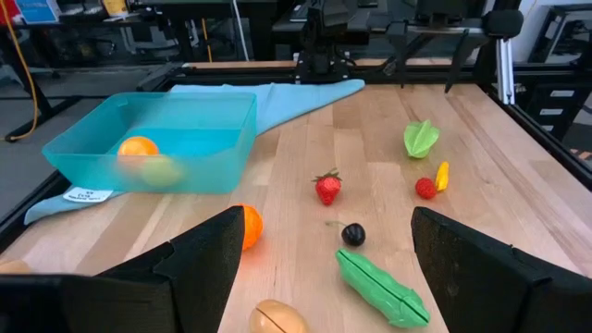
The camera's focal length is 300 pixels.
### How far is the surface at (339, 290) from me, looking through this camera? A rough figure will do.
0.28 m

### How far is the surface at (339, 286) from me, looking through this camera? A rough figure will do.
0.29 m

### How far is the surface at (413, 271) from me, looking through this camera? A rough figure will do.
0.29 m

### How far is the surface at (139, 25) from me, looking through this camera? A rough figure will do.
1.70 m

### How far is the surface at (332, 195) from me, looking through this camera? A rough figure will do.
0.37 m

